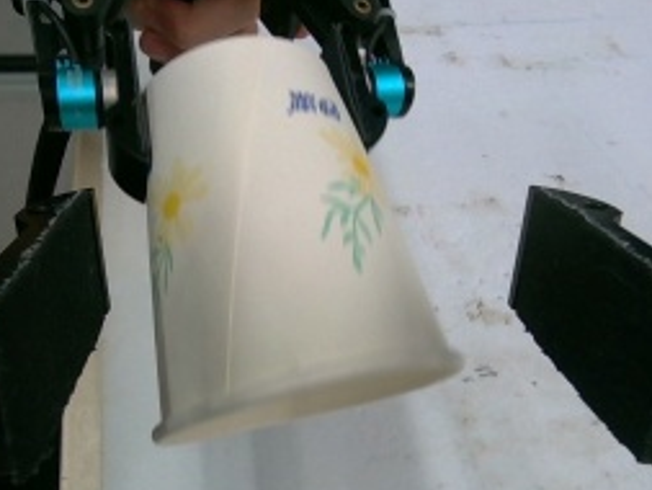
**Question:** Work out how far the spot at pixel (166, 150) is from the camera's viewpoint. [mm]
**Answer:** I'd say 118 mm.

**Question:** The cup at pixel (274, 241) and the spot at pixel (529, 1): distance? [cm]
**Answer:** That's roughly 46.3 cm.

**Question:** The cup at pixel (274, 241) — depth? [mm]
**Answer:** It's roughly 101 mm from the lens.

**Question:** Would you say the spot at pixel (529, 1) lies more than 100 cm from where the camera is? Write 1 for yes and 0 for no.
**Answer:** 0

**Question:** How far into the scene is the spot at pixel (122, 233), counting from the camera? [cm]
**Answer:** Roughly 27.0 cm.

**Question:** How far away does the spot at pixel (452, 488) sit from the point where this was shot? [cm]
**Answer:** About 21.5 cm.

